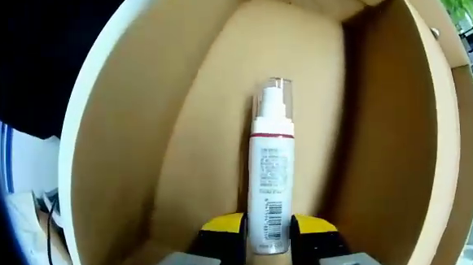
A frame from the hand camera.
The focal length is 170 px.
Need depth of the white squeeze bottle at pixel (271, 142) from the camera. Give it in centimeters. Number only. 11.0
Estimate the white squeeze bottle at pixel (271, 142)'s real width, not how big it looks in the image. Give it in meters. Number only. 0.029
